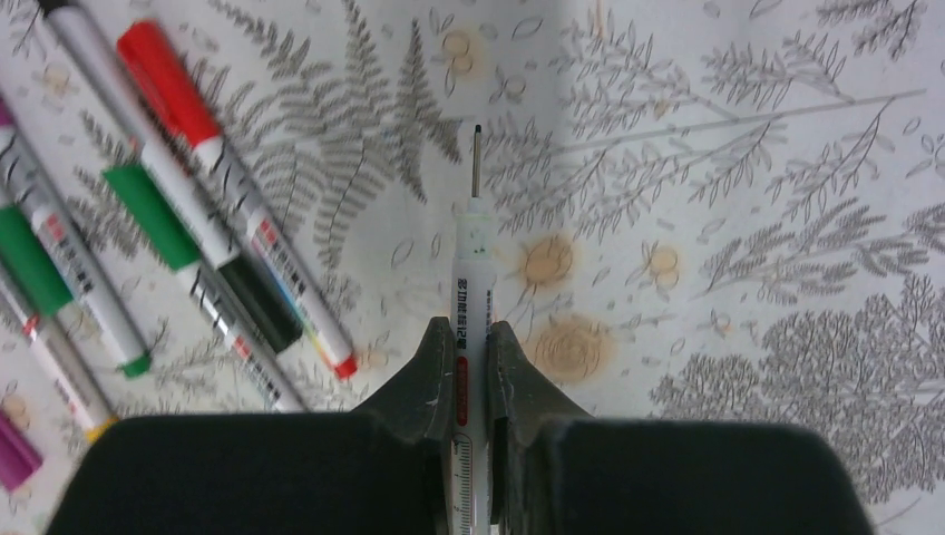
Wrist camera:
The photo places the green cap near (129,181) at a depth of 16.8cm.
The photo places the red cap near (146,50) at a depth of 15.5cm.
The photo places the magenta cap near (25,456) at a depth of 20.7cm.
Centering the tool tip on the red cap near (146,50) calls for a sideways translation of 10.7cm to the left.
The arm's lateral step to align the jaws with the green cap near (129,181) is 12.2cm to the left.
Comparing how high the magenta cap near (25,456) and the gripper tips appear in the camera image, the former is lower.
